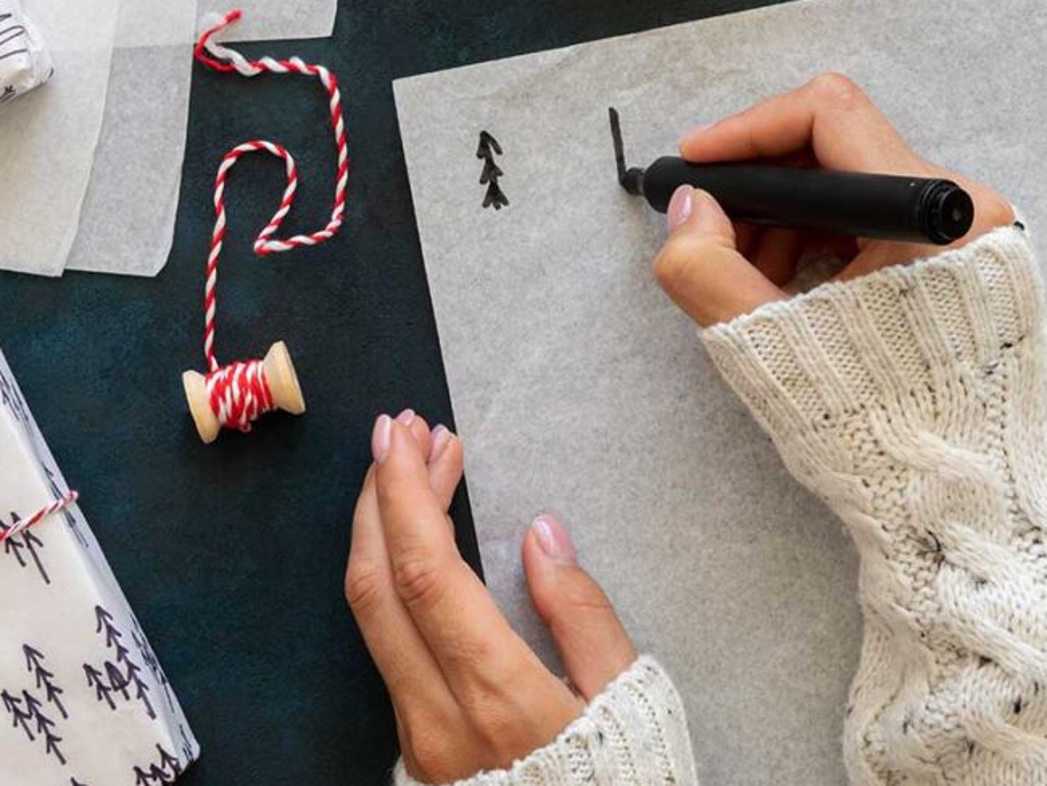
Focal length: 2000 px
Query: How long would the cable knit cuff at (881, 335) be if I held it up to a ruler in mm?
Result: 115 mm.
Query: Measure the black marker pen at (809, 195) for me, longest side. (Unit: mm)
Result: 117 mm.
Query: How long is the thread spool at (269, 379) at its longest point in mm?
Result: 42 mm.
